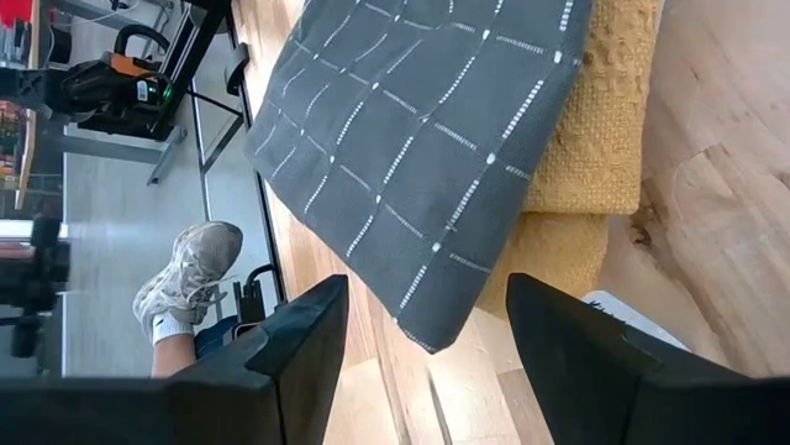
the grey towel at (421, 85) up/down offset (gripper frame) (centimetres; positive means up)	5.1
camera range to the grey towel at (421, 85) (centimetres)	14.6
